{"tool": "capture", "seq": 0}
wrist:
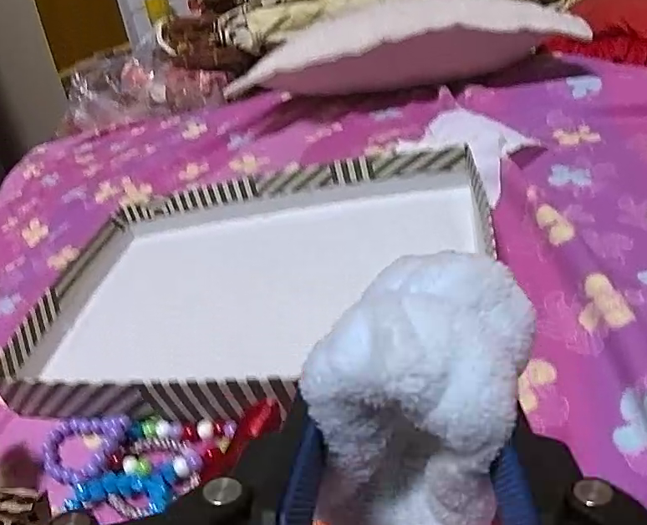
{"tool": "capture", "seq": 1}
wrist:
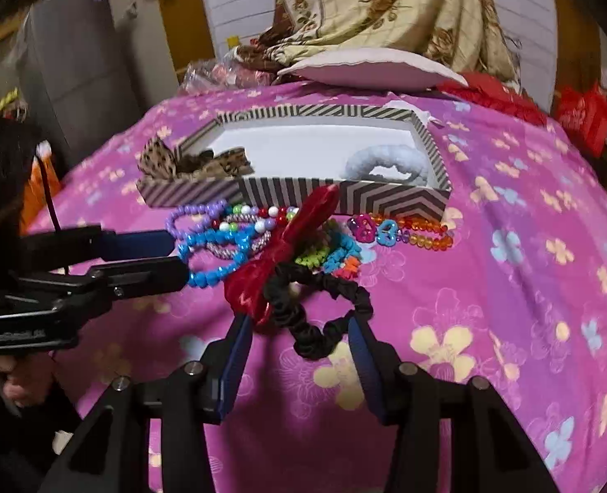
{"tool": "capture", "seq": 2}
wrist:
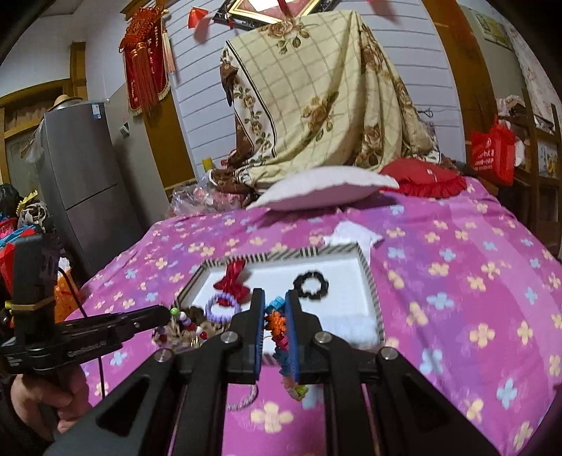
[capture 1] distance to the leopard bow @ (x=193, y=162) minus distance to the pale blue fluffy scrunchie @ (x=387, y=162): 10.1 cm
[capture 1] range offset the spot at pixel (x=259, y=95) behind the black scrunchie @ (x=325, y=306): 46.0 cm
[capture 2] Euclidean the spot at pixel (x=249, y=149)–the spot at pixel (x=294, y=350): 114.8 cm
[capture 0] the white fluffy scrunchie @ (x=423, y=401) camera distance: 9.1 cm
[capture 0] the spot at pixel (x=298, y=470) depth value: 8.4 cm
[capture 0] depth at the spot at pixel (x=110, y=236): 45.3 cm
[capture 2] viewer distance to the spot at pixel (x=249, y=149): 108.5 cm
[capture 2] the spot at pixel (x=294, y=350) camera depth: 7.3 cm
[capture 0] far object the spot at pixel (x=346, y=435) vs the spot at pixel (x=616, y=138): the spot at pixel (x=616, y=138)
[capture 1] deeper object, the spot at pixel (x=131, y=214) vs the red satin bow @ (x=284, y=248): the spot at pixel (x=131, y=214)
